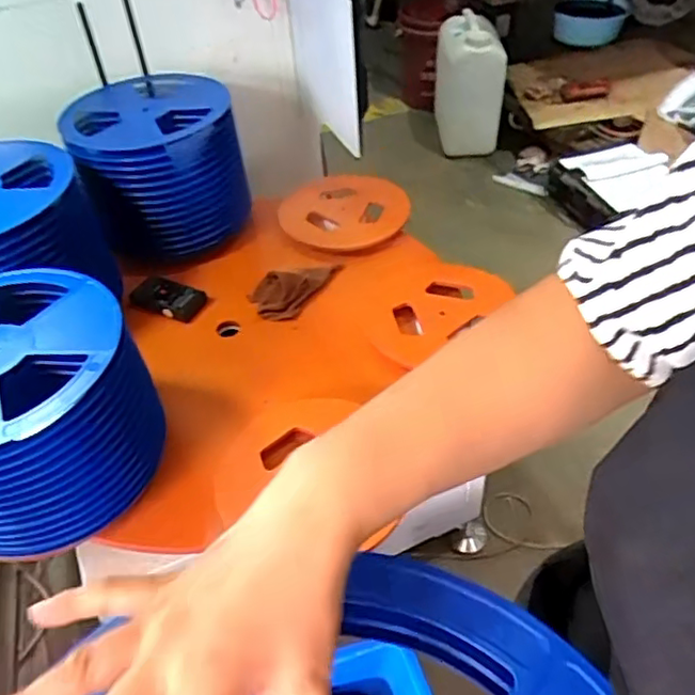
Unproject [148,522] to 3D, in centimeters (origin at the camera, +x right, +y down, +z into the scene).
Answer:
(-27.5, 24.3, 92.6)

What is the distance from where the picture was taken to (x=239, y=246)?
54.90 inches

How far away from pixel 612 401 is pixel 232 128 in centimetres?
112.5

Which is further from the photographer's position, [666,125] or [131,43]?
[666,125]

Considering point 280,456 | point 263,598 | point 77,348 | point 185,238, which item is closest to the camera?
point 263,598

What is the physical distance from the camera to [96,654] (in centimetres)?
28.4

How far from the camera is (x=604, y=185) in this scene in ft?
6.97

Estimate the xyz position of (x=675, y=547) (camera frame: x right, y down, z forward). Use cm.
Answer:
(12.0, 7.3, 24.4)

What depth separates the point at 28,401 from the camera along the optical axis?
2.778 ft

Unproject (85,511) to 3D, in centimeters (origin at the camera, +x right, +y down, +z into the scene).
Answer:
(-35.5, 22.3, 90.6)

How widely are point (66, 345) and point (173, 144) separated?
1.694ft

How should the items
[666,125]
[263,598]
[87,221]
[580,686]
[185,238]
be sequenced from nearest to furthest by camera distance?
[263,598], [580,686], [87,221], [185,238], [666,125]

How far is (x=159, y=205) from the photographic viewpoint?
4.158 feet

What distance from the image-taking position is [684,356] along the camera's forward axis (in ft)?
1.00

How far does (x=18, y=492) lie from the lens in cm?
84.2

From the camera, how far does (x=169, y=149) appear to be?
3.980ft

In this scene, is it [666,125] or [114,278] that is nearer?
[114,278]

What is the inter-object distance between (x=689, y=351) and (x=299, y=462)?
18.7 centimetres

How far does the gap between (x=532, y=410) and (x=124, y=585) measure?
212mm

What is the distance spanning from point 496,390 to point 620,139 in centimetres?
242.2

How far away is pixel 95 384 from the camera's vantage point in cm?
82.5

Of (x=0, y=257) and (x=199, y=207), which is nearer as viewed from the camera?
(x=0, y=257)

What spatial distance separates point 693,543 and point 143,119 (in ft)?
4.18
